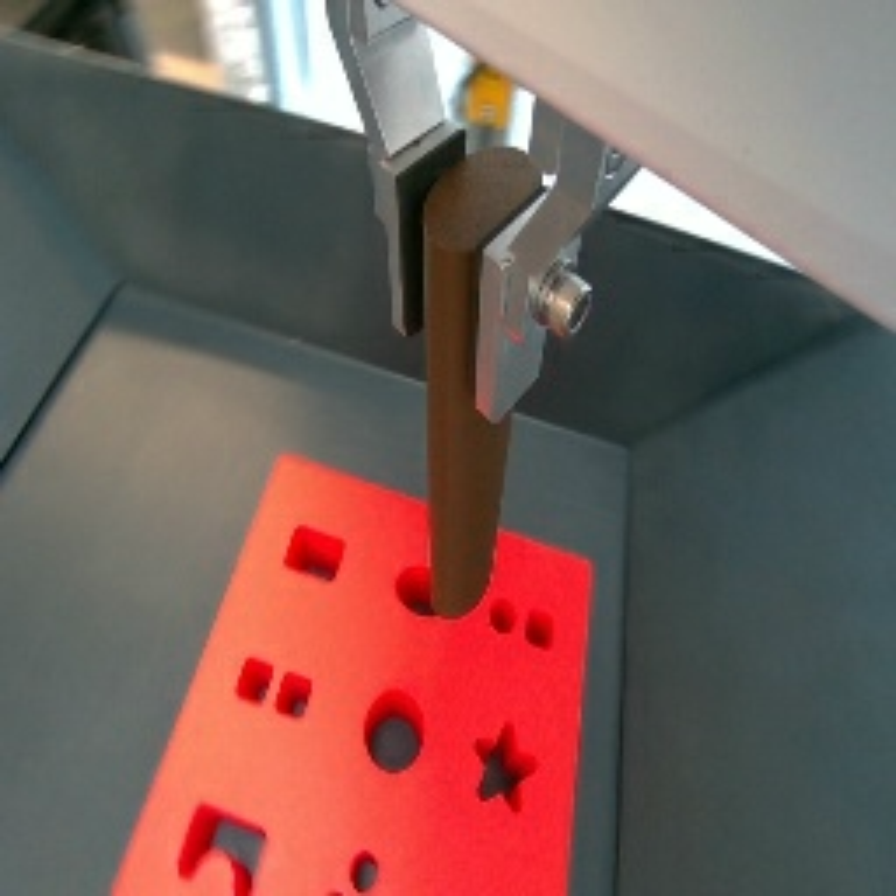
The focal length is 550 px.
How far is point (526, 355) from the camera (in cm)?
13.3
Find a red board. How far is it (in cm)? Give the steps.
Pixel: (334, 736)
Opposite edges: (197, 672), (573, 804)
Span in pixels = √((573 − 197)² + (804 − 672)²) = 398 px
True span ≈ 22.5 cm
Depth = focal length × true span ÷ span in pixels = 550 × 22.5 ÷ 398 = 31.1 cm
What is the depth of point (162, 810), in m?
0.288
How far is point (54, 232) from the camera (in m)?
0.454
